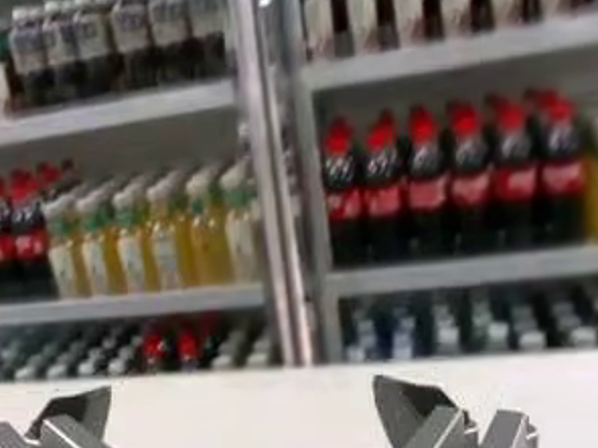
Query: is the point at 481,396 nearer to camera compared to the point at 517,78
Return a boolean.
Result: true
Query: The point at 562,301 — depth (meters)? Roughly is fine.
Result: 1.3 meters
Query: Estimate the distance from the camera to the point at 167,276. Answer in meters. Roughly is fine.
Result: 1.3 meters
